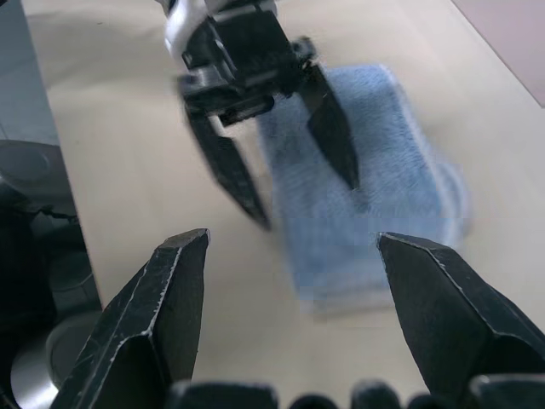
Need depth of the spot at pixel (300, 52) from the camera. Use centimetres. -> It's roughly 17.3 cm from the lens.
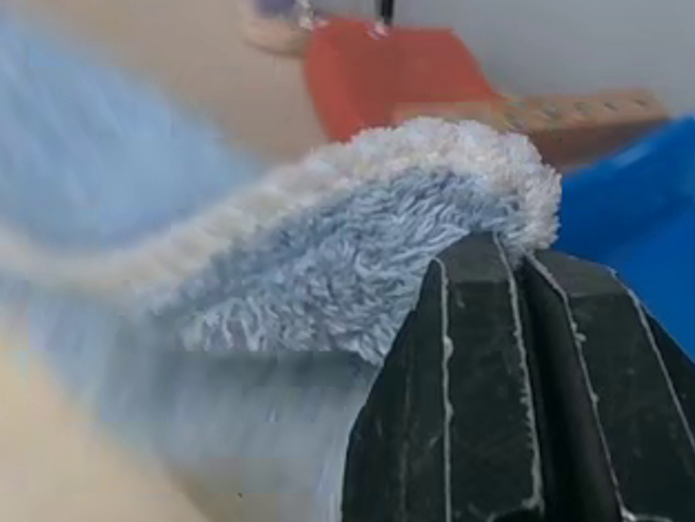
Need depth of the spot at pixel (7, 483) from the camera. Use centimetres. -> It's roughly 37.9 cm from the lens.
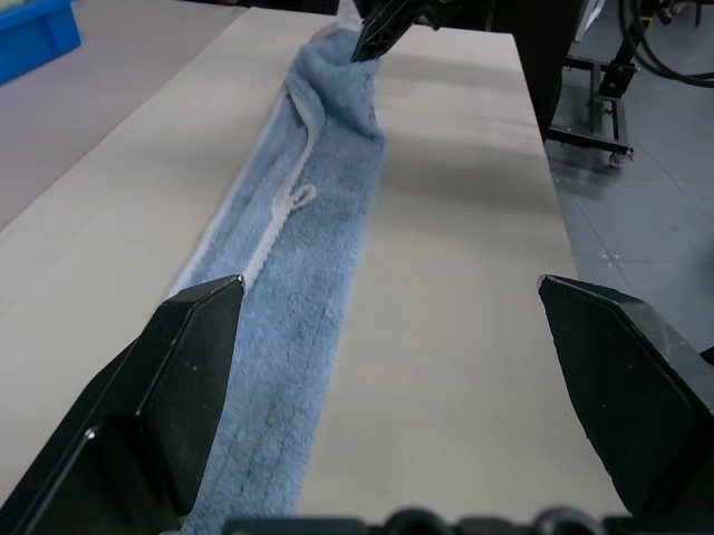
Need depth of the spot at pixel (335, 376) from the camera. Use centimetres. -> It's roughly 22.0 cm from the lens.
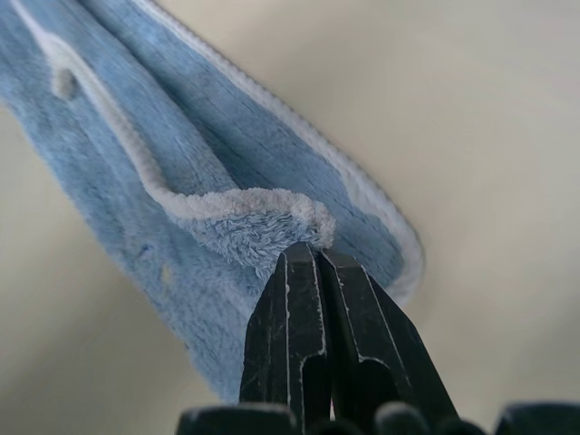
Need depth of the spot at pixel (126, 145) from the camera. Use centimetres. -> It's roughly 15.3 cm from the lens.
